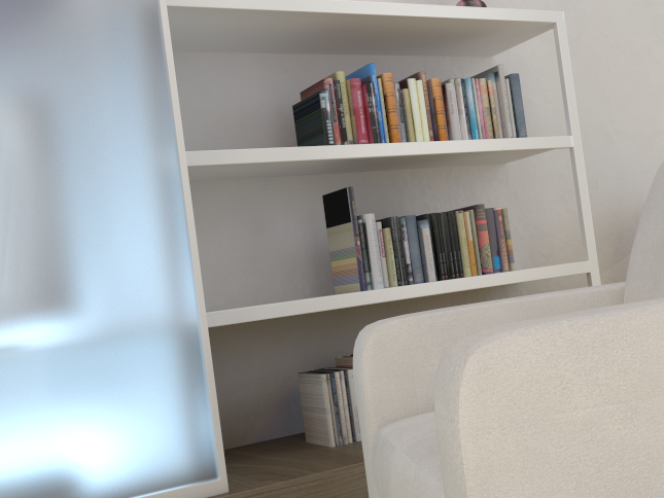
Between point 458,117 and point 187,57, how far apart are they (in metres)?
0.95

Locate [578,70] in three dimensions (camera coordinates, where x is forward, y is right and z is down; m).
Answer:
(3.96, 1.08, -0.78)

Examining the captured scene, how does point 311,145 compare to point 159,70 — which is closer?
point 159,70

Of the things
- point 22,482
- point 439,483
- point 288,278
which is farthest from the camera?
point 288,278

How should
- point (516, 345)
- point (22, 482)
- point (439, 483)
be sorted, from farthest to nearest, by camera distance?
1. point (22, 482)
2. point (439, 483)
3. point (516, 345)

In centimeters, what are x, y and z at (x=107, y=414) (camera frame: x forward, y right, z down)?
(226, -54, 40)

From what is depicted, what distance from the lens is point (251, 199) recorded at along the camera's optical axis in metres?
3.22

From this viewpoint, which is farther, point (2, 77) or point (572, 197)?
point (572, 197)

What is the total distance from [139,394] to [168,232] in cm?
42

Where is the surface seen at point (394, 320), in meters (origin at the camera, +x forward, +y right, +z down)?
(1.87, 0.13, 0.15)

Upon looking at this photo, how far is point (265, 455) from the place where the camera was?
9.37 ft

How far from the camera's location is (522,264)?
3.72 metres

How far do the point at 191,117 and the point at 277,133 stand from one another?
0.31 m

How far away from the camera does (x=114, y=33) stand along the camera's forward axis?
236cm

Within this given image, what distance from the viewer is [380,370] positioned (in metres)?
1.85

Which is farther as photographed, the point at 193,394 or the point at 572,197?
the point at 572,197

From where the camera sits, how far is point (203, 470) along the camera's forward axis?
92.5 inches

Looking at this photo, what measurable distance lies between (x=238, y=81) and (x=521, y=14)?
104 cm

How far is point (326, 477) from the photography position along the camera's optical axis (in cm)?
246

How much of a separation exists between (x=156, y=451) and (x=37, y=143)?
2.64ft

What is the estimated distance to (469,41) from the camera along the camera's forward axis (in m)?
3.46

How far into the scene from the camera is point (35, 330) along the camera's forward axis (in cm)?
220

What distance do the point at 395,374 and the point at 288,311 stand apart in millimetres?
926
